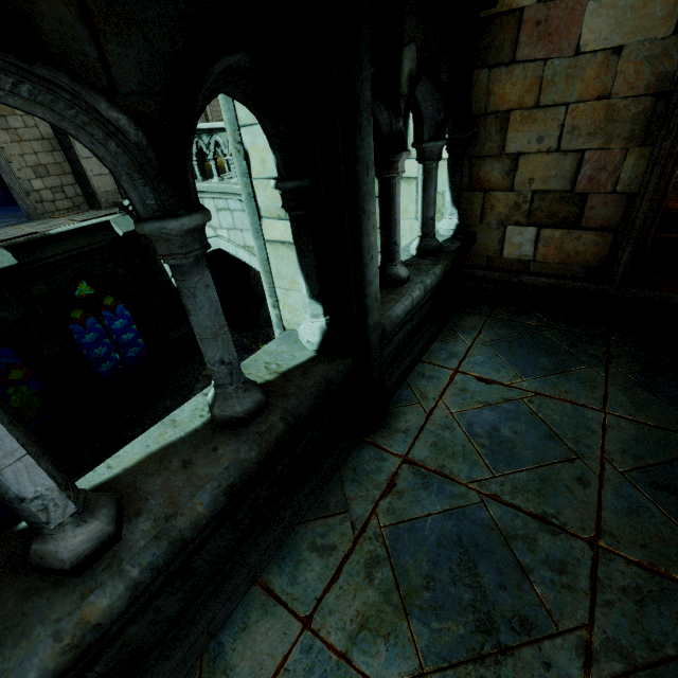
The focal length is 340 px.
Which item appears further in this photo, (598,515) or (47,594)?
(598,515)

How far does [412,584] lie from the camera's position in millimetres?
2146

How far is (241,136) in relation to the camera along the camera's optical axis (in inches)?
93.3

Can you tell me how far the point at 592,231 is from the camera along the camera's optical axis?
425 centimetres

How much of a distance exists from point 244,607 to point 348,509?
0.90 m

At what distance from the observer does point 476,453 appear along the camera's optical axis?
9.51 feet

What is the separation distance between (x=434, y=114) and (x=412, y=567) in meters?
4.02

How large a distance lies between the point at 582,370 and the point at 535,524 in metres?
2.02

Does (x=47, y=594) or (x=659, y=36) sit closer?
(x=47, y=594)

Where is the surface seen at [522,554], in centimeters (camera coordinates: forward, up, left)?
(222, -141, -121)

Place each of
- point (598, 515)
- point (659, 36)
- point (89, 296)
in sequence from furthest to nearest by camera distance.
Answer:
1. point (89, 296)
2. point (659, 36)
3. point (598, 515)

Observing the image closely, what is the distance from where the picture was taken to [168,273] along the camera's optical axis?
1152 cm

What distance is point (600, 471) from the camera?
2648 millimetres

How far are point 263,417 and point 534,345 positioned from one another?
3446 millimetres

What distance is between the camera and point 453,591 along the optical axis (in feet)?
6.86

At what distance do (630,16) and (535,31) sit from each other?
82 centimetres

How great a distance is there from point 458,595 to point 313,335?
196 centimetres

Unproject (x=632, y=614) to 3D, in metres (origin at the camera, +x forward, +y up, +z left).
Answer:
(1.91, -1.56, -1.66)

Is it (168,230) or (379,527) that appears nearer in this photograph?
(168,230)

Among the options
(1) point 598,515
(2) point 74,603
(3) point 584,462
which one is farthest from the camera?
(3) point 584,462

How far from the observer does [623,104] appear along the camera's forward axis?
11.7ft

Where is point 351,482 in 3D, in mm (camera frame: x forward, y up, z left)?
(2793, -1183, -100)

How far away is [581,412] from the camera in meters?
3.16
